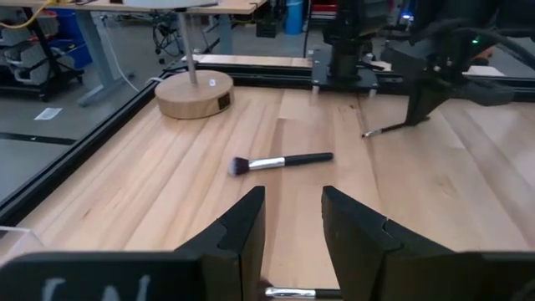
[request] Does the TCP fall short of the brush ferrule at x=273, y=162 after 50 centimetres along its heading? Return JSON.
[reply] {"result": false}
